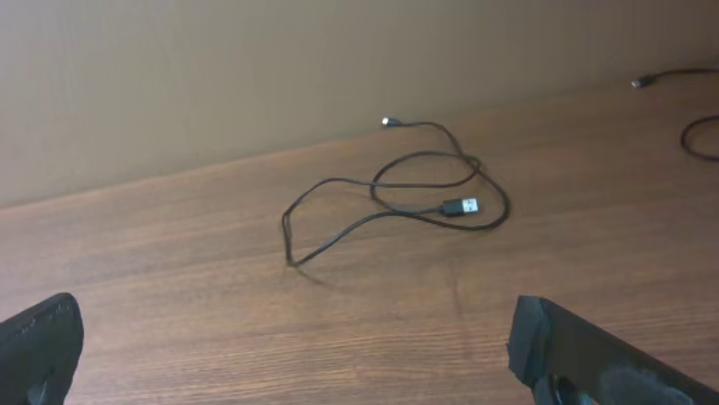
How should I move, left or right, to get my gripper in line with the plug seen at 456,208?
Answer: right
If the end effector travels 20 centimetres straight along where it's pointed, does it stop short of the plug seen at 456,208?
Answer: yep
